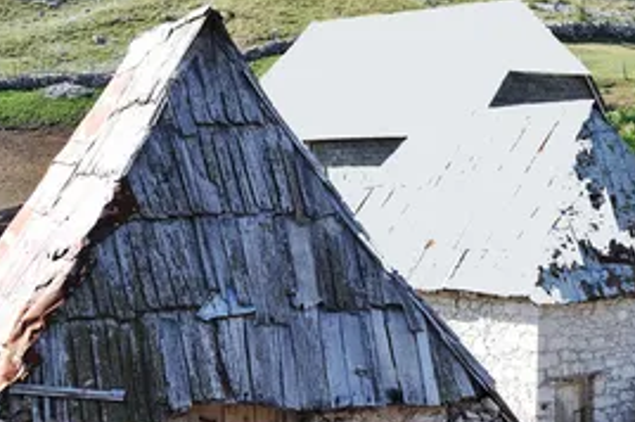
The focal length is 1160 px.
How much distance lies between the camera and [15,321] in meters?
10.1

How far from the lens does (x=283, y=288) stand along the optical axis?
10.6 metres

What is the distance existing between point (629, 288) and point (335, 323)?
35.0ft

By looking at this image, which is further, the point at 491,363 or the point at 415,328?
the point at 491,363

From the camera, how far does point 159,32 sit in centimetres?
1240

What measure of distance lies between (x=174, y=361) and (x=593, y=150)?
526 inches

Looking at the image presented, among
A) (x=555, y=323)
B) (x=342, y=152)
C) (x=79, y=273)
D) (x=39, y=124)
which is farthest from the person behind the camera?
(x=39, y=124)

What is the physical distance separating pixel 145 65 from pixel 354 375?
4.02 m

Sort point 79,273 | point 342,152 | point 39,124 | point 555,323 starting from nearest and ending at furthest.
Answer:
point 79,273
point 555,323
point 342,152
point 39,124

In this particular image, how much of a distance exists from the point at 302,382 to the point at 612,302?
36.2 feet

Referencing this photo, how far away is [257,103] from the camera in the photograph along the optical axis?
445 inches

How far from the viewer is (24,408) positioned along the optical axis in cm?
973

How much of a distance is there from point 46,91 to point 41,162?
12.1 meters

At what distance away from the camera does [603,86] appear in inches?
2222

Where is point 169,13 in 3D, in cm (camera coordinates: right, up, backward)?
(-967, 1289, -7699)

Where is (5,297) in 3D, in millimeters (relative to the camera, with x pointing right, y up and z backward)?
(-2965, -828, -11067)

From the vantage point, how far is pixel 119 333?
396 inches

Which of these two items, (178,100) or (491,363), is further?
(491,363)

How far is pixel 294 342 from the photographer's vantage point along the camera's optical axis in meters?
10.4

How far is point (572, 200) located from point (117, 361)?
1254cm

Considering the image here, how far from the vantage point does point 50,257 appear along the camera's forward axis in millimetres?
10655

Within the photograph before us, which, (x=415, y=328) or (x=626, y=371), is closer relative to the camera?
(x=415, y=328)

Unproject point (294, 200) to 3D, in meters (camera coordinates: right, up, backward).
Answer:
(-0.21, 0.10, -10.97)
